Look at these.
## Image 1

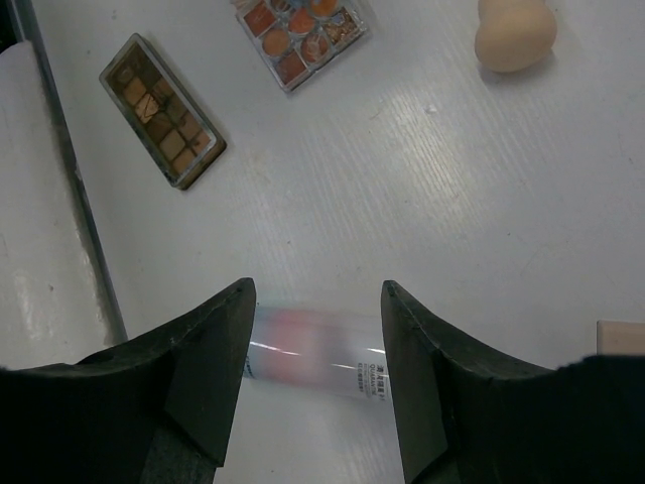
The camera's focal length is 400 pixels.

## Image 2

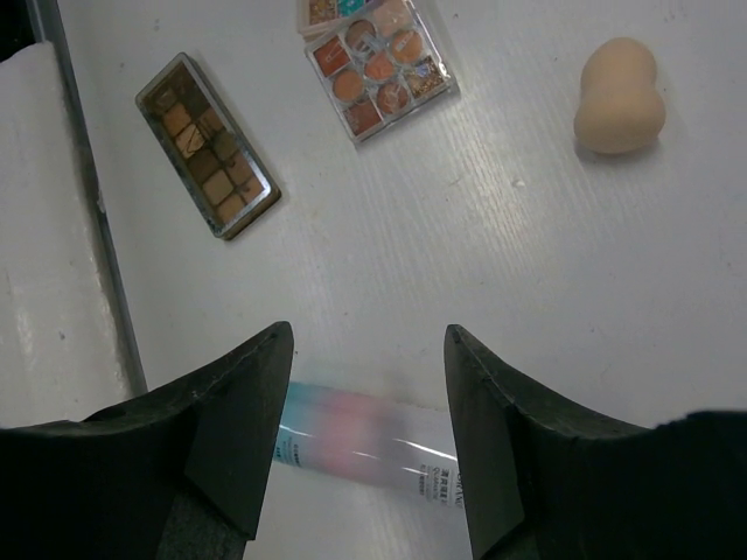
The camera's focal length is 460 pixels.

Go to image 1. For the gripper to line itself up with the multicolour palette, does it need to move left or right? left
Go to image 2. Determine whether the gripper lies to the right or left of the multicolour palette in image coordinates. right
